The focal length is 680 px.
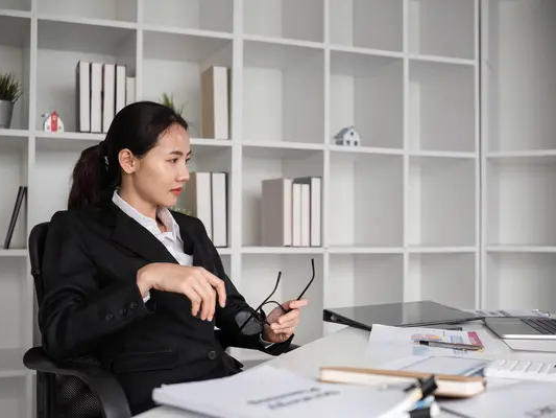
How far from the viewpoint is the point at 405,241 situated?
117 inches

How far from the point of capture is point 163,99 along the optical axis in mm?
2915

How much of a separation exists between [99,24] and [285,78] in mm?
952

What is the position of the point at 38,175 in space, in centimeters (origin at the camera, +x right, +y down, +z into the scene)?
(-97, -14, 277)

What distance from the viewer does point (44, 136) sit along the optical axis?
2464 mm

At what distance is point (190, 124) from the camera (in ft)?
9.68

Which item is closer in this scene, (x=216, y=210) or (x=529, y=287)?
(x=216, y=210)

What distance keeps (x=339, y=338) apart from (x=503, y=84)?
2335 millimetres

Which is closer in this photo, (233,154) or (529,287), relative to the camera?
(233,154)

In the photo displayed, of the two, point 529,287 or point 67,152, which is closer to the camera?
point 67,152

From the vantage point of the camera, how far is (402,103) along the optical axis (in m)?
2.98

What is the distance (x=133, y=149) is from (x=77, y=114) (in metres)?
0.90

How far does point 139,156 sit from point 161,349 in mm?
501

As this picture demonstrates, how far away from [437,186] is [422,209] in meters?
0.16

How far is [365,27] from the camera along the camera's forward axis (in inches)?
127

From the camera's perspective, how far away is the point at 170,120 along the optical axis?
180 centimetres

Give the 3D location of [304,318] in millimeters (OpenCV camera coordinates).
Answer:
(114, 476, 2987)

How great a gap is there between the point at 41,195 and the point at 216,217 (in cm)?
72

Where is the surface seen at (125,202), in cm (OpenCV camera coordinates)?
(-40, -2, 179)

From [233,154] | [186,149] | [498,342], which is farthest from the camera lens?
[233,154]

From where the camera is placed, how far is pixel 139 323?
161 centimetres

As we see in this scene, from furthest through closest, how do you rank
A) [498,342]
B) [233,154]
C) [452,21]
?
[452,21]
[233,154]
[498,342]

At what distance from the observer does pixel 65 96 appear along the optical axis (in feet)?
9.24
